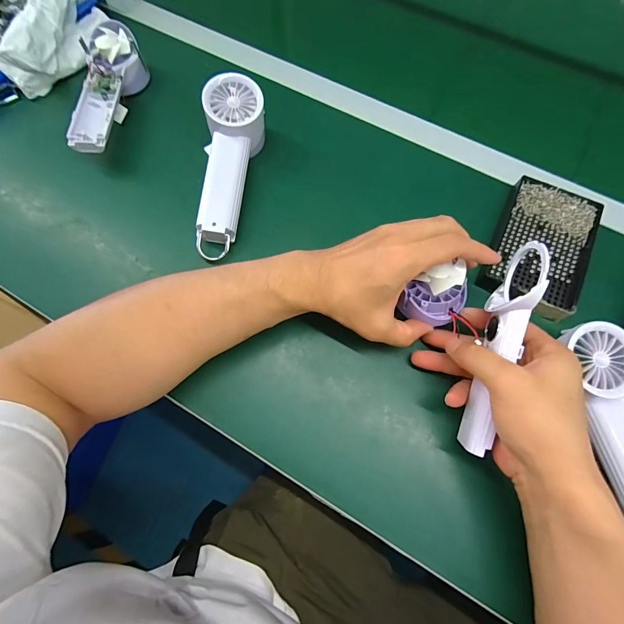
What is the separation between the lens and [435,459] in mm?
301

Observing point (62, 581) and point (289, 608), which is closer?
point (62, 581)

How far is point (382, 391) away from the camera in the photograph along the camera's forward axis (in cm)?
31.9

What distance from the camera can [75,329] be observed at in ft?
0.848

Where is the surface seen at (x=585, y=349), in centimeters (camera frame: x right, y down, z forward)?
(23.2, 3.2, 28.6)

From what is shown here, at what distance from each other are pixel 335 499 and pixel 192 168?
399mm

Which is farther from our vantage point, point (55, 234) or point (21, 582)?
point (55, 234)

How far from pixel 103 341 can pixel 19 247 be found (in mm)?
226

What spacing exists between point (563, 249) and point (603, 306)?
68mm

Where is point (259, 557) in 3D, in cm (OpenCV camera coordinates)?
(-6.1, 28.7, 39.3)

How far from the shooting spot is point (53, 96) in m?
0.448

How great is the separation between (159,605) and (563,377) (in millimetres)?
371

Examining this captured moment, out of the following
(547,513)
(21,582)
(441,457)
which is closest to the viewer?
(21,582)

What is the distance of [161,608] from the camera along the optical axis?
288 mm

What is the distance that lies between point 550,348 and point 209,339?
10.18 inches

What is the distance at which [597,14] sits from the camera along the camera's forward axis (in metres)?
0.657

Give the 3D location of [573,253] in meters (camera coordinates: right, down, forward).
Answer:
(0.273, -0.061, 0.351)

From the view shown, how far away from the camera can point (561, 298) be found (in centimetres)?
33.7

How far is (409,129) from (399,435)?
1.170 feet

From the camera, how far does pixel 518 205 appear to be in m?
0.367

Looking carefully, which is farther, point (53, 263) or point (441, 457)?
point (53, 263)

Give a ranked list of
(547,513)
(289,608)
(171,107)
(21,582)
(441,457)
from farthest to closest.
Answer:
(171,107), (289,608), (441,457), (547,513), (21,582)

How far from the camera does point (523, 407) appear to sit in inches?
8.81
